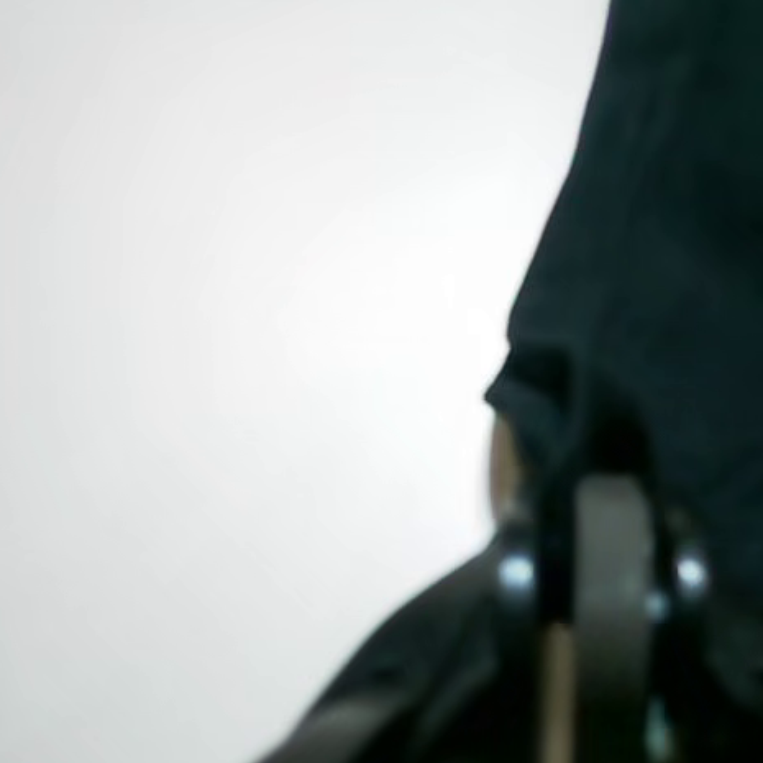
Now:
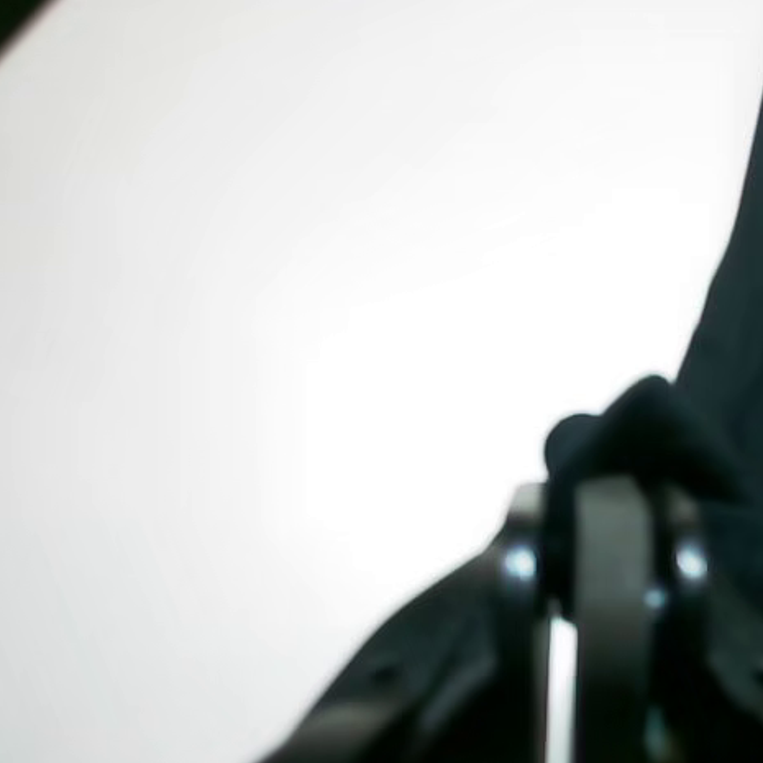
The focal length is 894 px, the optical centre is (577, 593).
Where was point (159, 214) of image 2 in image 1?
out of view
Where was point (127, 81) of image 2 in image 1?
out of view
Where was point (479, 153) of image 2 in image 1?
out of view
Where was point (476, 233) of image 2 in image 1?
out of view
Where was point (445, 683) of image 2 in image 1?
on the gripper
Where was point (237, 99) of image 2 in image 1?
out of view
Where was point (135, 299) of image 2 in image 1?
out of view
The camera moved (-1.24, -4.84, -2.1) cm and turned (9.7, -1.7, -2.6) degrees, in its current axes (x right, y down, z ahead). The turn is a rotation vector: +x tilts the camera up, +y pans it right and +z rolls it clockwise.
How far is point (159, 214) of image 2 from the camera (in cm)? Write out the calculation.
Match in image 1: out of view, so can't triangulate
Estimated depth ≈ 26.6 cm
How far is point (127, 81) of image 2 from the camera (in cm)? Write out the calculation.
Match in image 1: out of view, so can't triangulate
Estimated depth ≈ 30.0 cm
